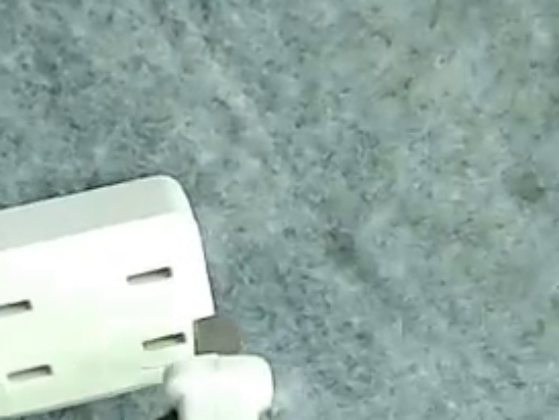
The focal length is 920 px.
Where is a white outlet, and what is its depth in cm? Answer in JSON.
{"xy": [39, 298], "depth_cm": 14.1}
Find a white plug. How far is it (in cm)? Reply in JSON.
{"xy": [221, 406], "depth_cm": 13.1}
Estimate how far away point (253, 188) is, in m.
0.166
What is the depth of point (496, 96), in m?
0.172
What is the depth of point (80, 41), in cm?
14.7
